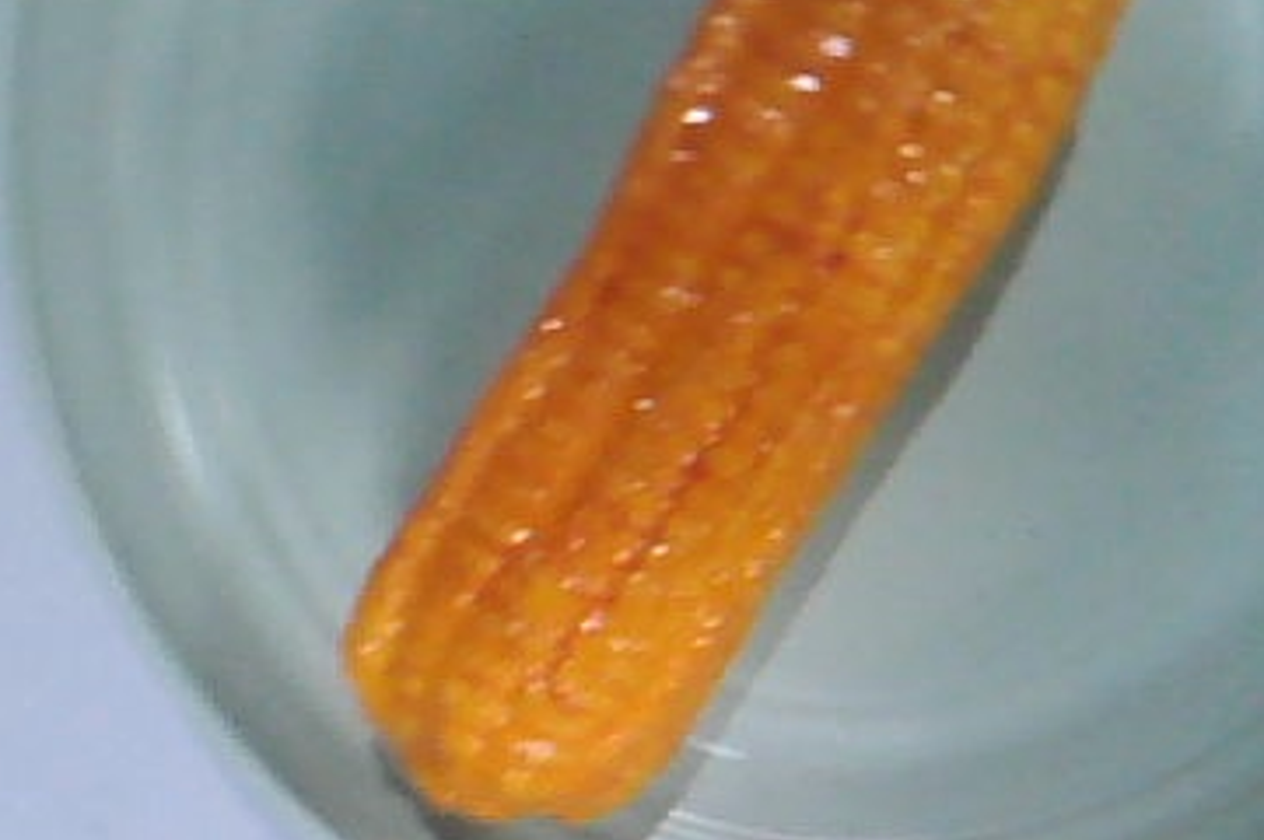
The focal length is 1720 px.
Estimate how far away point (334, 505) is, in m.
0.23
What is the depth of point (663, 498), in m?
0.18
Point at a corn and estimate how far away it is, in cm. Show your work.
Position in the image: (866, 110)
Edge pixels: (602, 214), (898, 394)
Span in the image = √((898 - 602)² + (394 - 214)²) = 346 px
Physical span ≈ 3.7 cm
Depth = focal length × physical span / span in the image = 1720 × 3.7 / 346 = 18.4 cm
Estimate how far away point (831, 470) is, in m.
0.18
